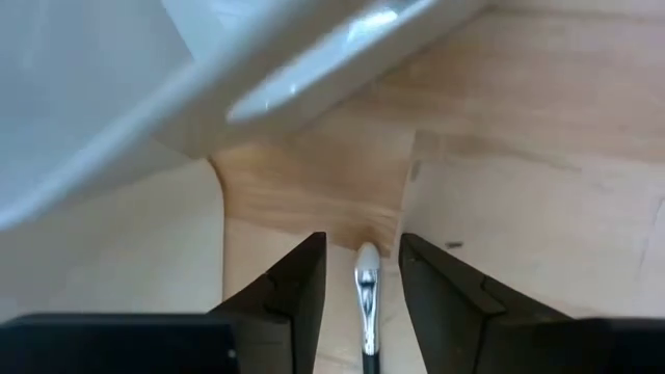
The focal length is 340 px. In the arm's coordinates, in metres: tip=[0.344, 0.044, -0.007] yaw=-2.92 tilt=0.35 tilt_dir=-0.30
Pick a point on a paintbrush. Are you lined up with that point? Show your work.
Paintbrush: pixel (366, 296)
Going straight down, the gripper lands at: (370, 237)
Offset right in the image ≈ -0.001 m
Offset up in the image ≈ -0.021 m
Image right, in the arm's axes = (cos(yaw), sin(yaw)) = (cos(-2.92), sin(-2.92)) = (-0.976, -0.220)
Image up, in the arm's axes = (-sin(yaw), cos(yaw)) = (0.220, -0.976)
Move = offset right × image right + offset up × image up = -0.001 × (-0.976, -0.220) + (-0.021) × (0.220, -0.976) = (-0.004, 0.021) m
Goal = tip + move = (0.344, 0.044) + (-0.004, 0.021) = (0.340, 0.065) m
Distance to move = √((-0.004)² + 0.021²) = 0.021 m
Lined up (within 0.02 m)? 0.021 ≥ 0.02, so no
